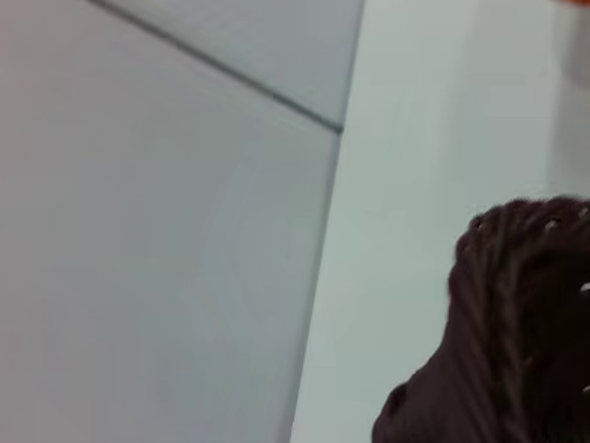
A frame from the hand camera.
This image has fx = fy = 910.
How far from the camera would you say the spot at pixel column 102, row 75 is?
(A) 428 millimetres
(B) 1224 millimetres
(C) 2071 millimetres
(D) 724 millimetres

A

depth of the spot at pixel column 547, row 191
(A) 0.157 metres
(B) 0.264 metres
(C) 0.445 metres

C

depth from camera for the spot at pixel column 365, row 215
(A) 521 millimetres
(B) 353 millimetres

A

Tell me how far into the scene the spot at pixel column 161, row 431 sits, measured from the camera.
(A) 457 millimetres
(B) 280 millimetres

A

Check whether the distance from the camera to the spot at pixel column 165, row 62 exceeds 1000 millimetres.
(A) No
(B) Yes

A

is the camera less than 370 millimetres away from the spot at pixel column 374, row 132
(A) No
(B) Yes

A

